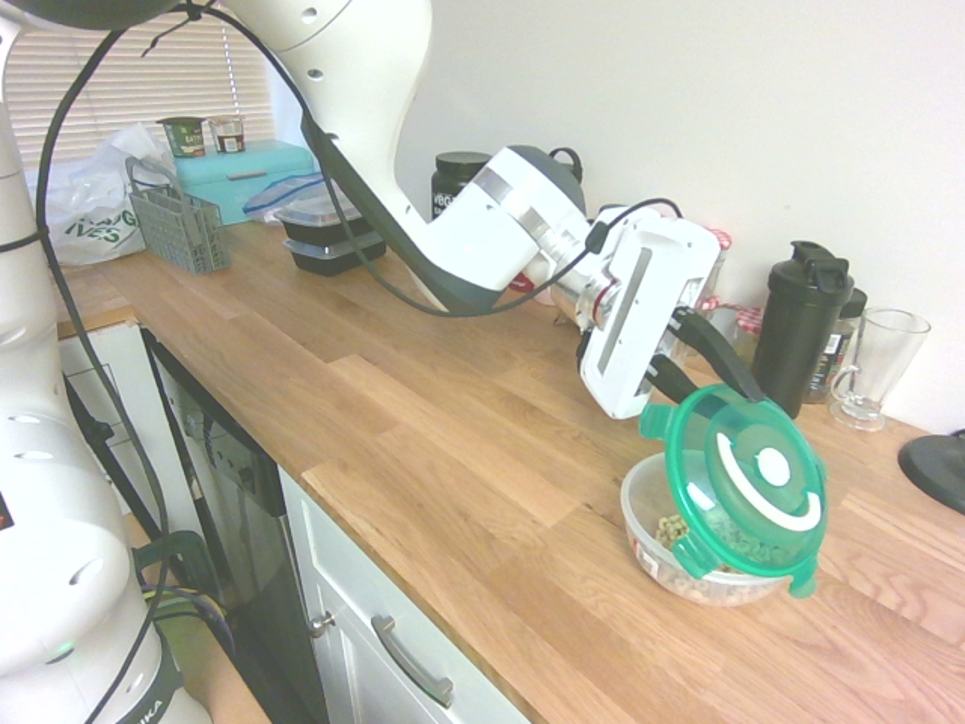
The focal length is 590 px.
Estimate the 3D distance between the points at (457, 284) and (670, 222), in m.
0.193
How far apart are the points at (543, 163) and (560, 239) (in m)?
0.079
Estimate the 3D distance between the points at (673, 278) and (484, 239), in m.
0.170
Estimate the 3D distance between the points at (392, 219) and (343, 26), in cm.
15.3
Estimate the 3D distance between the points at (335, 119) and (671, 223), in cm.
27.8
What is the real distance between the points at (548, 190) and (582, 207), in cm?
6.3
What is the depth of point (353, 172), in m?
0.438
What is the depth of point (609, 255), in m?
0.540
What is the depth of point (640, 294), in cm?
53.1
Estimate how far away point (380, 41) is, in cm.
37.0
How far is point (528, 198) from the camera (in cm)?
53.3
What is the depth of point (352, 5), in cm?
34.8
